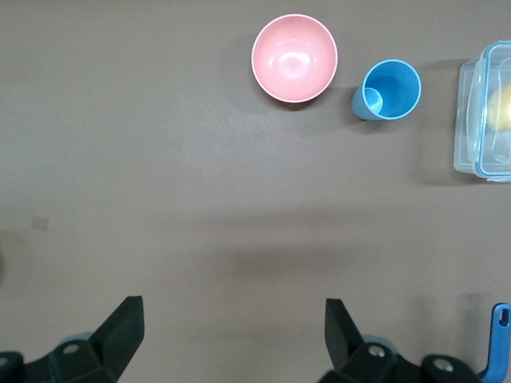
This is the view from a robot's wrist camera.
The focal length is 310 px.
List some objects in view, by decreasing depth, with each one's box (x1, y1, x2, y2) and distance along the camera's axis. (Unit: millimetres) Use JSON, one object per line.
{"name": "pink bowl", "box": [252, 14, 338, 103], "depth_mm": 523}
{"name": "blue cup", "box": [351, 59, 422, 120], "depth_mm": 501}
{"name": "clear plastic container", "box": [454, 41, 511, 182], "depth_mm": 479}

